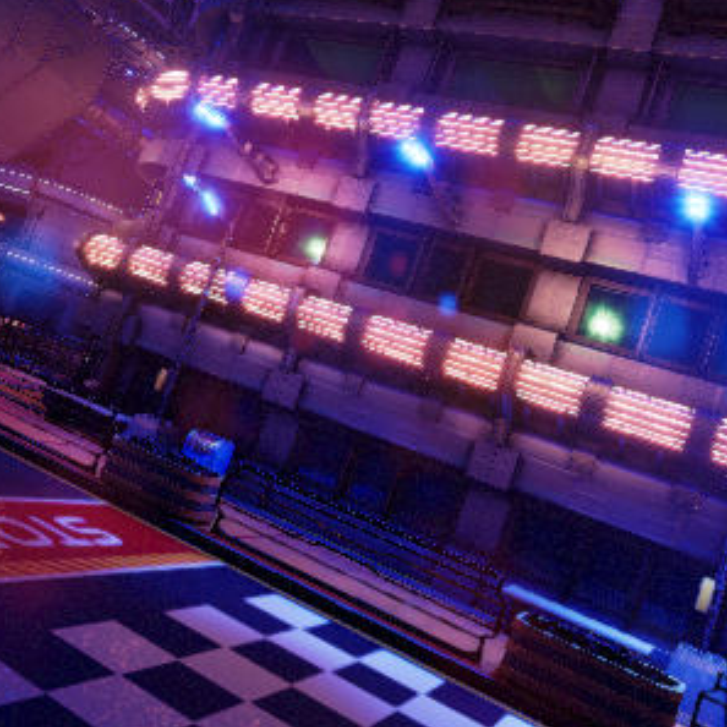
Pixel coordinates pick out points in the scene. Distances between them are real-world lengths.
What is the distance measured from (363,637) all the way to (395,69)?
43.3 feet

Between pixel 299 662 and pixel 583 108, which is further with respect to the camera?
pixel 583 108

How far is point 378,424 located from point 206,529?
4570 mm

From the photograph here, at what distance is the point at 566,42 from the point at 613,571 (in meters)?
11.0

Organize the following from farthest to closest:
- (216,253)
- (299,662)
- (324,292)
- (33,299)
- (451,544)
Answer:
(33,299) → (216,253) → (324,292) → (451,544) → (299,662)

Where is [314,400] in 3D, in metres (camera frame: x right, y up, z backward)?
(-1.08, -0.73, -17.36)

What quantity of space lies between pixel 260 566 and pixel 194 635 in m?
3.41

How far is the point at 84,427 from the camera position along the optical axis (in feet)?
64.0

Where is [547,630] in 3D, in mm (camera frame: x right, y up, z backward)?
(2561, -3660, -11325)

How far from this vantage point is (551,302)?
16.1m

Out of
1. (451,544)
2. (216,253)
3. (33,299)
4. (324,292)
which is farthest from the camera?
(33,299)

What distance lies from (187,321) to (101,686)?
12.7 meters

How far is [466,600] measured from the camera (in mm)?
15230

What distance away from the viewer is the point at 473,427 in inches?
625

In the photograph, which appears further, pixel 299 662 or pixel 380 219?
pixel 380 219

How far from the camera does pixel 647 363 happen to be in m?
15.0

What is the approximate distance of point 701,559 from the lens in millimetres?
13963

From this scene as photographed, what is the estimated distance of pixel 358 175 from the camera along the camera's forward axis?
57.9 ft

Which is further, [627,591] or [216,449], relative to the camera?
[216,449]

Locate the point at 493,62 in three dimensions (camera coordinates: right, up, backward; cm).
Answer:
(307, 716, -1795)

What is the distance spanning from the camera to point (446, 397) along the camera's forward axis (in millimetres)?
16293

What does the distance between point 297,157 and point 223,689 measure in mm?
13516

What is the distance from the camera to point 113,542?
11.6 meters
